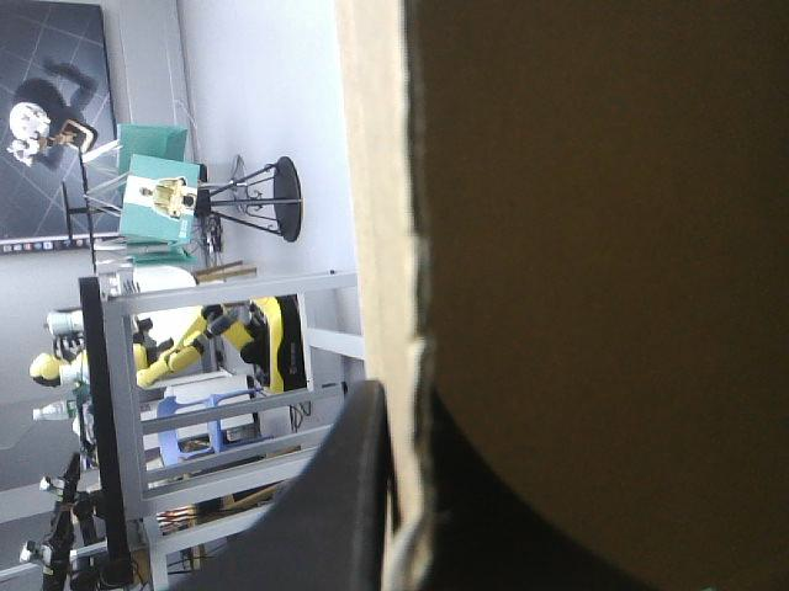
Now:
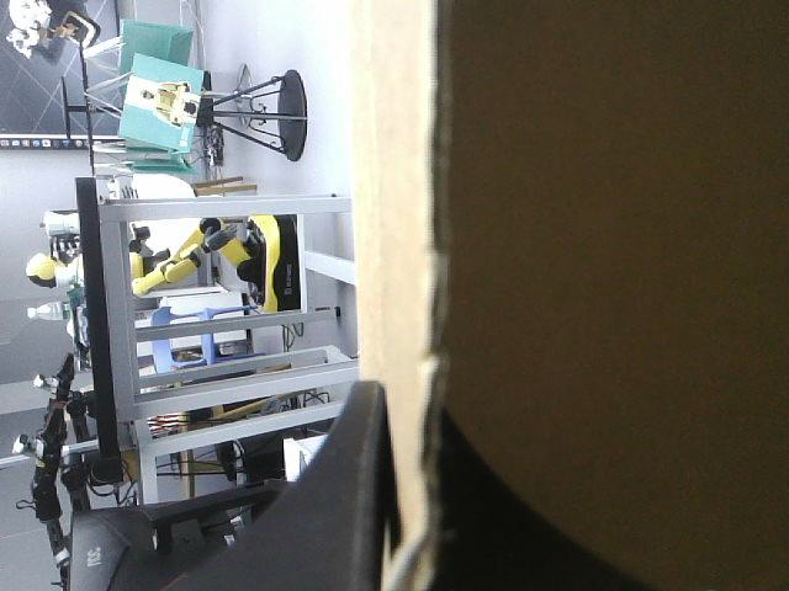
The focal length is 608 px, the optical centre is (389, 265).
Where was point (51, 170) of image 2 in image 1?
[53, 271]
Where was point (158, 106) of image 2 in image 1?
[156, 201]
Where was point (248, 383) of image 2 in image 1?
[258, 468]
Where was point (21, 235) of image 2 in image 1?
[24, 337]
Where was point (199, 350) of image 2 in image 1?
[206, 438]
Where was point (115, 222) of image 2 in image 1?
[118, 316]
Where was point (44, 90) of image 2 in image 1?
[45, 195]
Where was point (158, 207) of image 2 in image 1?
[160, 298]
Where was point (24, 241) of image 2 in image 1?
[26, 343]
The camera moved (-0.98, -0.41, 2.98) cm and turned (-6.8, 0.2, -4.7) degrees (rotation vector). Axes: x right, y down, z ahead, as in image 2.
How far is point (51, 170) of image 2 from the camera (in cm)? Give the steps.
In image 1: (53, 271)
Lens distortion: small
With the camera's turn undone = (53, 271) rotated by (6.8, -0.2, 4.7) degrees = (51, 171)
Disparity in y = 171 - 170 = 1 px, too small to triangulate
Estimated depth ≈ 431.0 cm
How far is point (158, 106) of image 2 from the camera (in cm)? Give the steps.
In image 1: (156, 201)
Lens distortion: small
With the camera's turn undone = (156, 201) rotated by (6.8, -0.2, 4.7) degrees = (158, 107)
Disparity in y = 107 - 106 = 1 px, too small to triangulate
Estimated depth ≈ 344.8 cm
